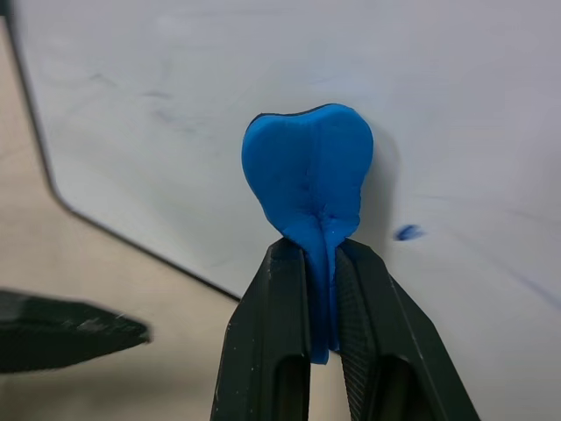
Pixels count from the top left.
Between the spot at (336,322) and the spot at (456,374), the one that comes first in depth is the spot at (456,374).
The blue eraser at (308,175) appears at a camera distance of 0.09m.
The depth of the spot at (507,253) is 0.09m.
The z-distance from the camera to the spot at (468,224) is 0.10m.
